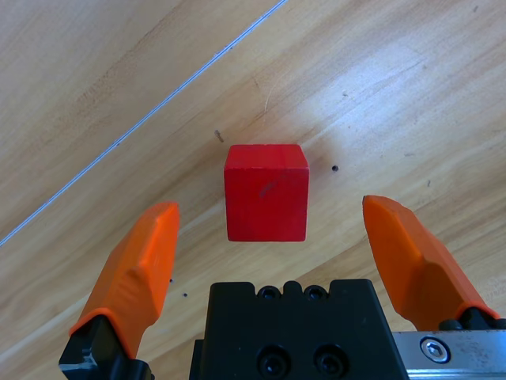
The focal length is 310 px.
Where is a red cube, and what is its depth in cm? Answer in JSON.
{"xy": [266, 176], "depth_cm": 14.5}
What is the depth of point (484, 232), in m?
0.201
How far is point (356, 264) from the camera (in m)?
0.213
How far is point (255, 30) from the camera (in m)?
0.157
